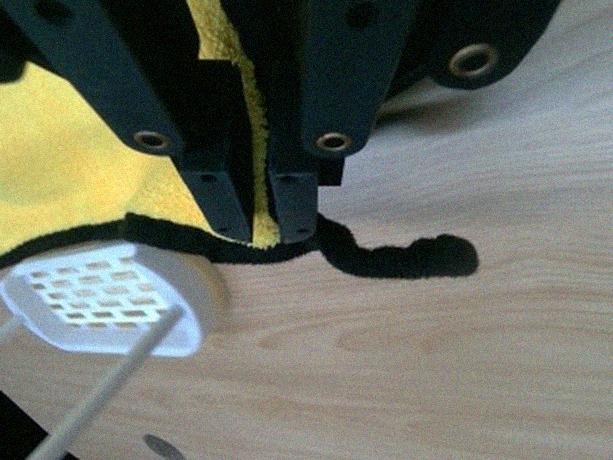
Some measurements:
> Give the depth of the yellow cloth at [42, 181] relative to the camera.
21.3 centimetres
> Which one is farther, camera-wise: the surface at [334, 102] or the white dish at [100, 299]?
the white dish at [100, 299]
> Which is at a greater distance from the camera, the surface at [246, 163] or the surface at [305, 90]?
the surface at [246, 163]
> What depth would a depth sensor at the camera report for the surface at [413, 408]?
21.6 centimetres
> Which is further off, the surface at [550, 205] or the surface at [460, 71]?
the surface at [550, 205]
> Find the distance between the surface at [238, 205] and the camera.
8.9 centimetres
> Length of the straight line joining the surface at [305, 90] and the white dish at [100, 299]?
23.3 centimetres
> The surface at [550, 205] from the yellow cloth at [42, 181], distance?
22.8 centimetres
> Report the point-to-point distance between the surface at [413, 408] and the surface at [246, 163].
17.9 centimetres
